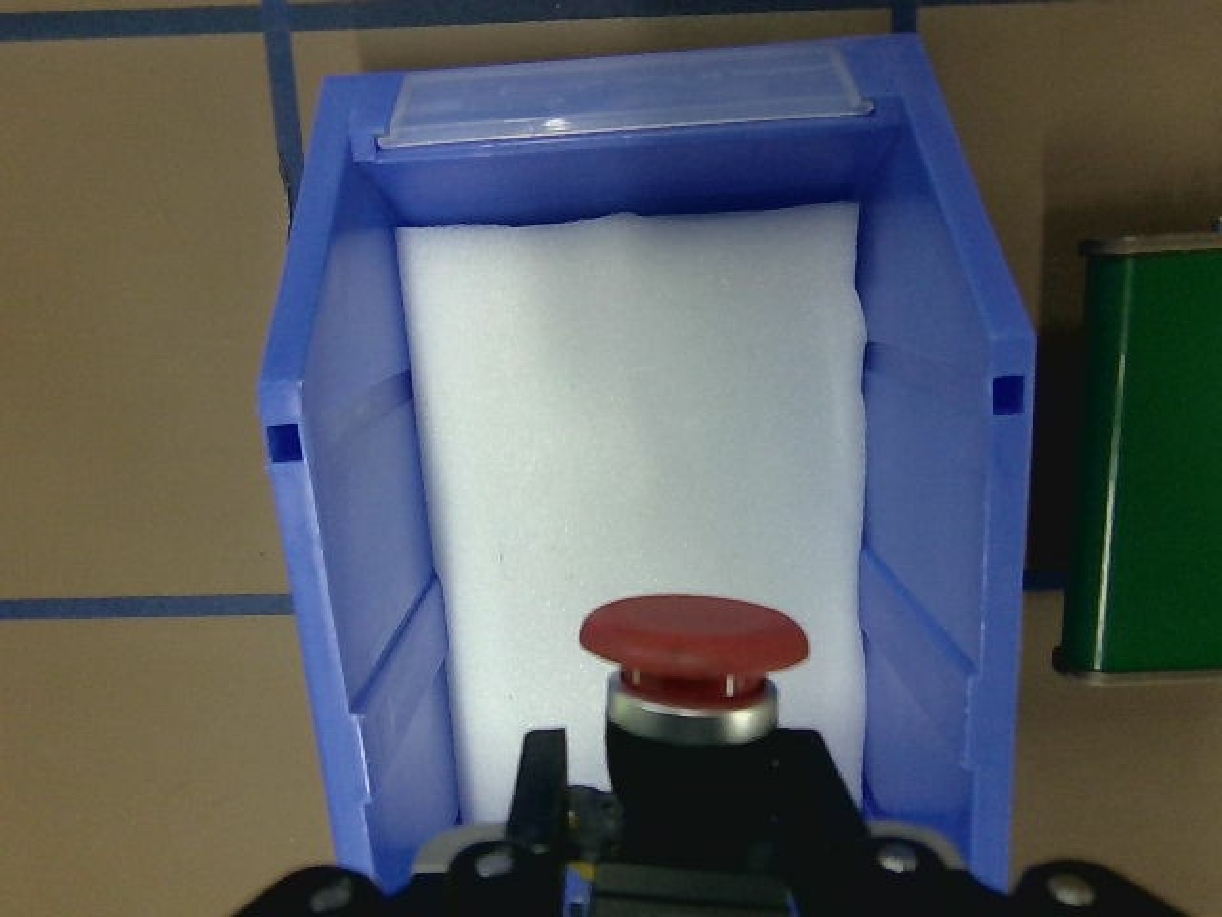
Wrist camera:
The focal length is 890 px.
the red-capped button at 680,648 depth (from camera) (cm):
15
